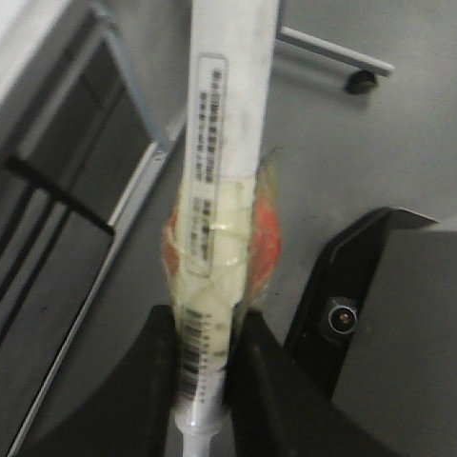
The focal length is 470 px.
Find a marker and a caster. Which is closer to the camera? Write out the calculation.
Marker: pixel (230, 114), depth: about 8.3 cm
Caster: pixel (362, 83), depth: about 108.1 cm
Compare the depths: 8.3 < 108.1
Closer: marker
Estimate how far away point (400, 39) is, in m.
1.144
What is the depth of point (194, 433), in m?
0.109
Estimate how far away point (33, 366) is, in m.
0.535
